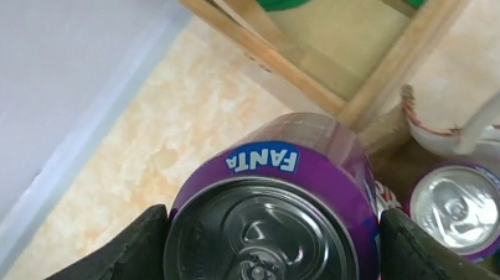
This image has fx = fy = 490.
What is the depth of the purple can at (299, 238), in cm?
13.1
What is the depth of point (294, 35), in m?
0.473
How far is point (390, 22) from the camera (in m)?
0.440
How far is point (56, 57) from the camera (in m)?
0.483
